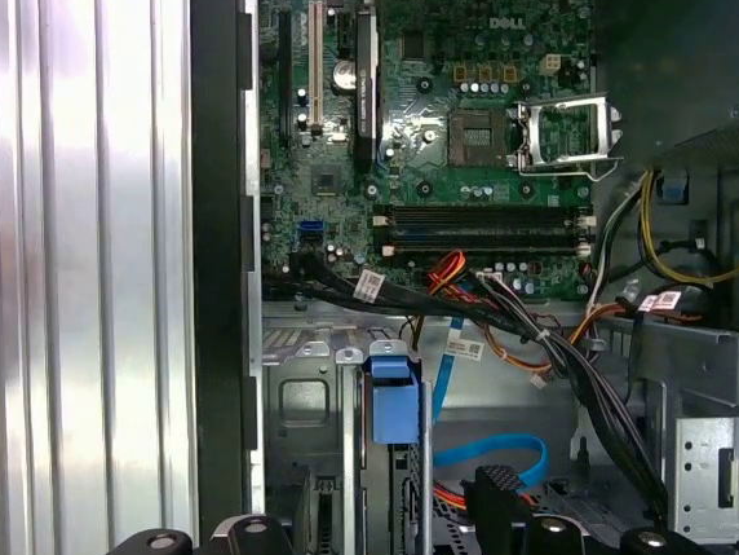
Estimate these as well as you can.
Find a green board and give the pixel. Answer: (469, 140)
